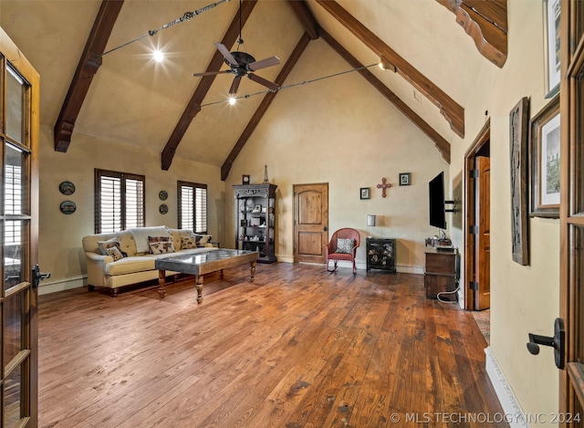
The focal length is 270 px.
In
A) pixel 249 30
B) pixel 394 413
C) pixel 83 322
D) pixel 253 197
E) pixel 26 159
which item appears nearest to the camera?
pixel 26 159

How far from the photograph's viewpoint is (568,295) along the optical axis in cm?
72

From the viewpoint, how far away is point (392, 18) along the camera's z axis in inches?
120

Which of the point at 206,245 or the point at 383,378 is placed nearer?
the point at 383,378

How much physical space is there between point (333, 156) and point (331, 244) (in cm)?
223

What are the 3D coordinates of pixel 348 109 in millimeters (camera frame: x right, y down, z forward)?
(1385, -2589, 6668)

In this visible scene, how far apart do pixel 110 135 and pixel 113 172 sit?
0.76 meters

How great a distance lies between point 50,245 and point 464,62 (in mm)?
6490

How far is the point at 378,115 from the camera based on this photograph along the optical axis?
6.35 metres

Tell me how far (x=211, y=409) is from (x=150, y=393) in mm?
527

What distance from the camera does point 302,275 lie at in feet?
19.4

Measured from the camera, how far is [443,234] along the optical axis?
210 inches

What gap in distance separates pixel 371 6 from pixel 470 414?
409 centimetres

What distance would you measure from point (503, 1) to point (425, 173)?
4466 mm

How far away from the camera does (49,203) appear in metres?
4.66

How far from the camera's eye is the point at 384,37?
3.63 meters

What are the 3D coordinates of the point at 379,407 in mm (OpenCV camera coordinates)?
(599, 1329, 1857)

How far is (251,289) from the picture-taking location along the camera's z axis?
474 centimetres

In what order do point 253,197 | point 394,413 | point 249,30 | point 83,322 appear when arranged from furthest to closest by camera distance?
point 253,197
point 249,30
point 83,322
point 394,413

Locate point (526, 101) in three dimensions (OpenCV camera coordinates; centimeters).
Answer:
(124, -59, 143)

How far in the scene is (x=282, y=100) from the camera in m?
7.46

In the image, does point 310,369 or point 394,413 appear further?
point 310,369

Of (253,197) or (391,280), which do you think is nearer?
(391,280)
